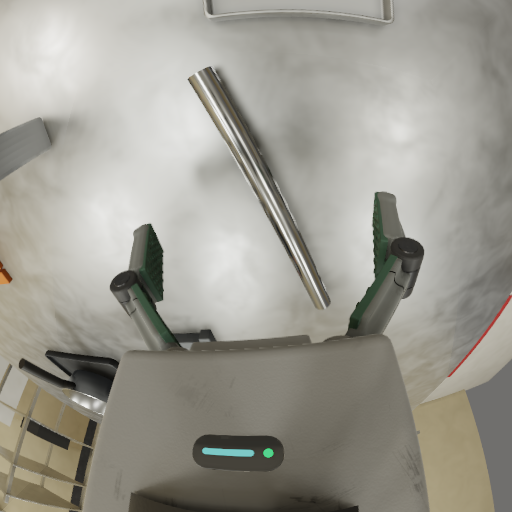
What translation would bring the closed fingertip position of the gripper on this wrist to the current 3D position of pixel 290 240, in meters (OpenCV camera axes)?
(0.027, 0.008, 0.068)

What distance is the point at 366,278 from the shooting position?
0.280 metres

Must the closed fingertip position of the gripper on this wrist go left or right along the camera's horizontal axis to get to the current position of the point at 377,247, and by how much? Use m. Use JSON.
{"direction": "right", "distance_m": 0.055}

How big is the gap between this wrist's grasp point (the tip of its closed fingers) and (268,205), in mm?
51

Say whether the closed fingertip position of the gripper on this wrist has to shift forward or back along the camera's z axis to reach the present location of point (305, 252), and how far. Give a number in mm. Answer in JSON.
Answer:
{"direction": "forward", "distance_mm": 79}

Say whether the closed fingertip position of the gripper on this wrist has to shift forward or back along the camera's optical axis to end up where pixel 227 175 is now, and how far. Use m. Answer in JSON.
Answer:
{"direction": "forward", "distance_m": 0.051}

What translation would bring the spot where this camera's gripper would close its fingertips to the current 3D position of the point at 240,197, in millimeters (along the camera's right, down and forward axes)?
(-17, -29, 64)

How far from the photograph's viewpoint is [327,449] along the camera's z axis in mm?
40

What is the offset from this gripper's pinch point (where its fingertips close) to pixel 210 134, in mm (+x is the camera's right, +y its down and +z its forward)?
(-39, -74, 28)

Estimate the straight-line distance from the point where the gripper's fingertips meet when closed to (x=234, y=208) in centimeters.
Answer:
7.7

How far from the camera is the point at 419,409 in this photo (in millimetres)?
3451

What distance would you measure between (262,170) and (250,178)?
0.011m

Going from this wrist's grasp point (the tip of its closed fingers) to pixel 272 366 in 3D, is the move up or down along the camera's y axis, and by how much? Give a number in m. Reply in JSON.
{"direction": "down", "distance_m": 0.047}

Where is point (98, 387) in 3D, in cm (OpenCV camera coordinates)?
(-33.5, 28.0, 43.2)

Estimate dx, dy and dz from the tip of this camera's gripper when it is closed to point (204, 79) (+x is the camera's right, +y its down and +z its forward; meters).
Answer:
(-0.037, -0.096, -0.015)

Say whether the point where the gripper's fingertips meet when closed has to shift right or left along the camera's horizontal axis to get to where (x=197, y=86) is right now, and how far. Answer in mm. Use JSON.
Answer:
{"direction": "left", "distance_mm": 43}

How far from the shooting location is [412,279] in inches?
3.92

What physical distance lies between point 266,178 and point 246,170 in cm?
1.6

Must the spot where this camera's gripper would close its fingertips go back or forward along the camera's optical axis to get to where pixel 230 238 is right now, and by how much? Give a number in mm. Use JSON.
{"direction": "forward", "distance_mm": 92}

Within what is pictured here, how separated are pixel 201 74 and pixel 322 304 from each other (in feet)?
0.813
